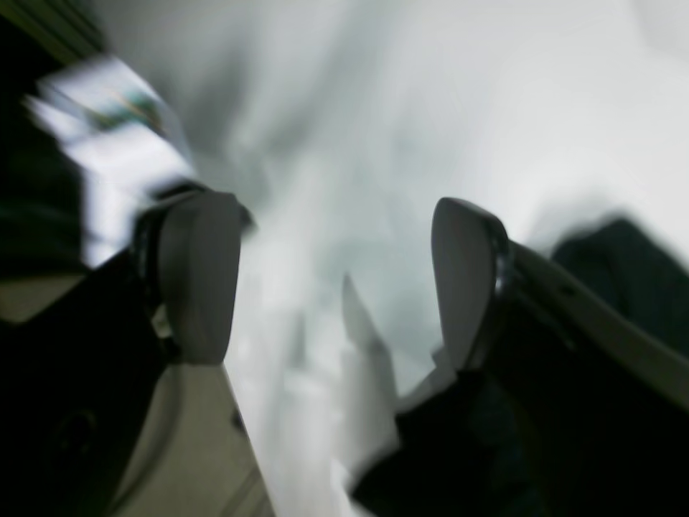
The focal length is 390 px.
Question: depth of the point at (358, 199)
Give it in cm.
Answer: Somewhere near 30.6 cm.

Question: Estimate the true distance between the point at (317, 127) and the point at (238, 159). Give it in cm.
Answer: 7.4 cm or so.

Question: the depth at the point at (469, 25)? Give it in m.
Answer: I'd estimate 0.322 m.

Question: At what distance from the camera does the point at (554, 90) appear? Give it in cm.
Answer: Roughly 29.4 cm from the viewpoint.

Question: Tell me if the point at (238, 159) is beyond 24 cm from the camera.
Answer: Yes

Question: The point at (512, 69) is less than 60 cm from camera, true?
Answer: Yes

